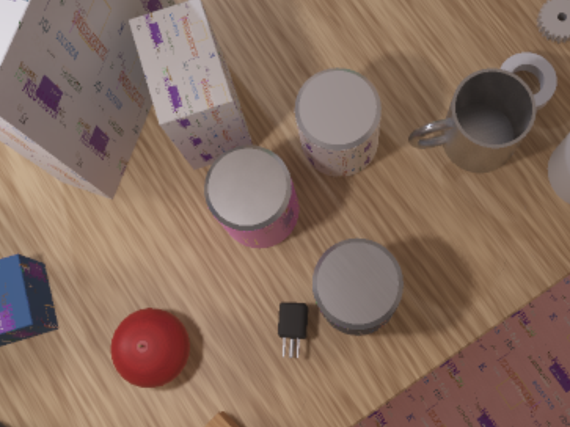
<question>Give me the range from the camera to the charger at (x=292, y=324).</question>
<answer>0.804 m</answer>
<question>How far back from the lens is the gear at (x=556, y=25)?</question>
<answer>0.849 m</answer>
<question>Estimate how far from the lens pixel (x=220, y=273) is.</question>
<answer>0.846 m</answer>
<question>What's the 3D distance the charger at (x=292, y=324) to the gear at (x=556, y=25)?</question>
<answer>0.382 m</answer>
